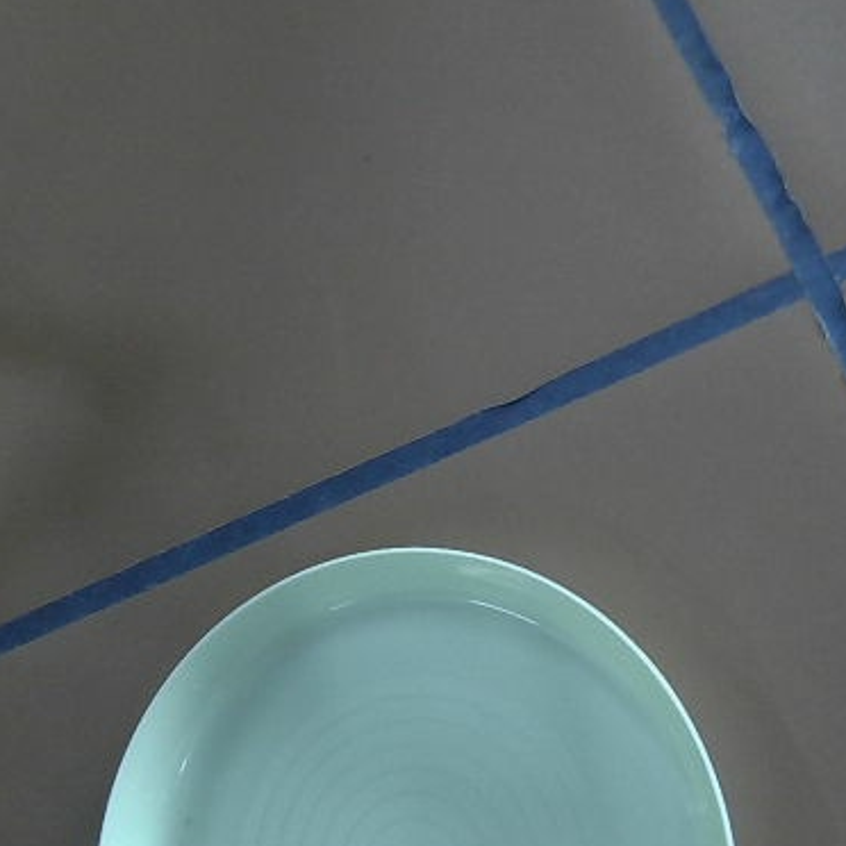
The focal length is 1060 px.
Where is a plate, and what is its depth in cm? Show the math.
Pixel: (417, 806)
Endpoints: (110, 795), (722, 795)
Apparent size = 722 - 110 = 612 px
Real size ≈ 18.6 cm
Depth = focal length * real size / apparent size = 1060 * 18.6 / 612 = 32.2 cm
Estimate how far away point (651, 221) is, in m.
0.33
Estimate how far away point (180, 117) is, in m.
0.39
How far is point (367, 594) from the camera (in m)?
0.33
